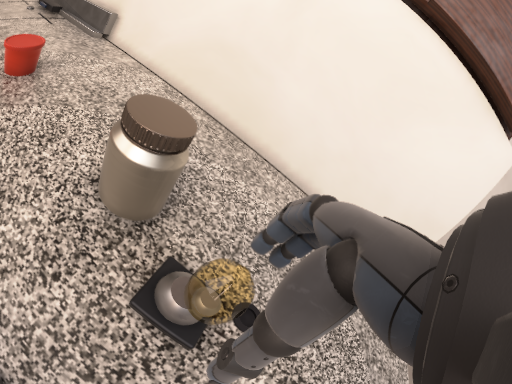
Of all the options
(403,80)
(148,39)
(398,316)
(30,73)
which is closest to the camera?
(398,316)

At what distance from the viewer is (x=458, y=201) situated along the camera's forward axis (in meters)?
0.496

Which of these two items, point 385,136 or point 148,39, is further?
point 148,39

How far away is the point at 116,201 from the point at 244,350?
22.4 centimetres

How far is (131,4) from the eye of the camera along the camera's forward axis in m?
0.523

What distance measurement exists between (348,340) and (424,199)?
0.456 metres

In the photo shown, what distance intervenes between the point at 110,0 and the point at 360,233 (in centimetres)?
106.5

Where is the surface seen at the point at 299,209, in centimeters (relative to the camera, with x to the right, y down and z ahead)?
(2.5, 1.0, 12.8)

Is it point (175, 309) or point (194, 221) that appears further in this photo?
point (194, 221)

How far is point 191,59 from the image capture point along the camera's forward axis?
1.867 ft

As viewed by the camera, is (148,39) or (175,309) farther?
(148,39)

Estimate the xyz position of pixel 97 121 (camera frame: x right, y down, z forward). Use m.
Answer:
(-0.285, -0.127, 0.327)

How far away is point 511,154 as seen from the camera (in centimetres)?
37.0

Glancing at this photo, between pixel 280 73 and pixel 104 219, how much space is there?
19.99 inches

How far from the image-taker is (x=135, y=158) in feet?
0.655

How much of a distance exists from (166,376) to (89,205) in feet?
0.700

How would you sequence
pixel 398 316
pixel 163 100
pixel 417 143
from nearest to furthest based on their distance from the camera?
1. pixel 398 316
2. pixel 163 100
3. pixel 417 143

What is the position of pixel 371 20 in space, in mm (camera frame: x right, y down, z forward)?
(282, -419, 395)

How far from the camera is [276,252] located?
0.567ft

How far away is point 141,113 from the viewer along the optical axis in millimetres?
196

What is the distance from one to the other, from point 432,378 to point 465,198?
29.79 inches

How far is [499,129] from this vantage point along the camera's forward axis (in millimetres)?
367

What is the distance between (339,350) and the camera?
298 millimetres
